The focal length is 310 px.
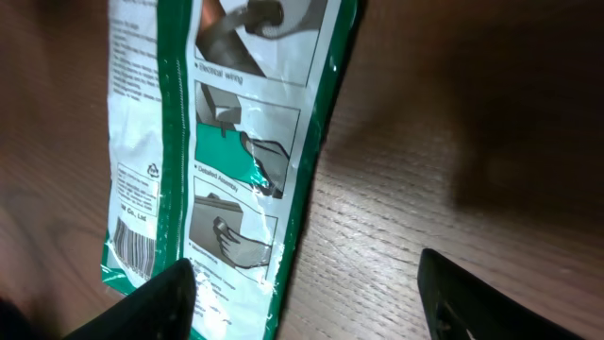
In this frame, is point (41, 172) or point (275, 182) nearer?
point (275, 182)

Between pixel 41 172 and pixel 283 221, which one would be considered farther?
pixel 41 172

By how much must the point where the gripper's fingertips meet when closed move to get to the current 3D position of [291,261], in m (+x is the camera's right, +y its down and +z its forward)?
(-0.004, 0.011, 0.057)

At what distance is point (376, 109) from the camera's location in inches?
4.54

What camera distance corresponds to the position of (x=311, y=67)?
0.112m

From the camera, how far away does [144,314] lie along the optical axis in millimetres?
67

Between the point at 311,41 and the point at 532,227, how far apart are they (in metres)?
0.098

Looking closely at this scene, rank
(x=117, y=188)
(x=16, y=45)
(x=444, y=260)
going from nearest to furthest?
1. (x=444, y=260)
2. (x=117, y=188)
3. (x=16, y=45)

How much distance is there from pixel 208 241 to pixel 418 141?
111 mm

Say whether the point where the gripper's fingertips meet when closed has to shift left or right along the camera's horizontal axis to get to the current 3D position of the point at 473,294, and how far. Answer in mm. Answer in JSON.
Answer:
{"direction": "right", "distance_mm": 38}

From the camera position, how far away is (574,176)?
9.2 centimetres

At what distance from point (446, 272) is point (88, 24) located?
226 millimetres

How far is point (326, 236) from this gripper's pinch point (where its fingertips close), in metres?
0.046

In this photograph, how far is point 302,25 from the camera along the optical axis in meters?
0.108

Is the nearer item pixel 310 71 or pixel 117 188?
pixel 310 71

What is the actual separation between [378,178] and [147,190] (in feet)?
0.418

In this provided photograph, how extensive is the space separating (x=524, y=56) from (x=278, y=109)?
0.267 ft

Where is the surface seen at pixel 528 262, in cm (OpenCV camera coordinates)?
(7.8, 3.2, 10.3)

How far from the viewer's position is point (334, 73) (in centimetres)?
11.4

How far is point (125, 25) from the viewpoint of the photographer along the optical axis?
0.494ft

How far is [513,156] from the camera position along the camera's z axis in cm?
9.8

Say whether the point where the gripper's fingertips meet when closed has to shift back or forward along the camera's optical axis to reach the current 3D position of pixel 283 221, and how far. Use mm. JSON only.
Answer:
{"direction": "forward", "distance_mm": 39}

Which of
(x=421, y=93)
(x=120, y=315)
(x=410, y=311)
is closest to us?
(x=120, y=315)

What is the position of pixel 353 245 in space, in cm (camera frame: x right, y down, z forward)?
(2.4, 3.3, 13.3)

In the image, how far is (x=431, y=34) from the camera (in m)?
0.101

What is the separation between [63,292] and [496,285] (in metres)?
0.359

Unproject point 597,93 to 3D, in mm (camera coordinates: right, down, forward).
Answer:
(84, -21, 86)
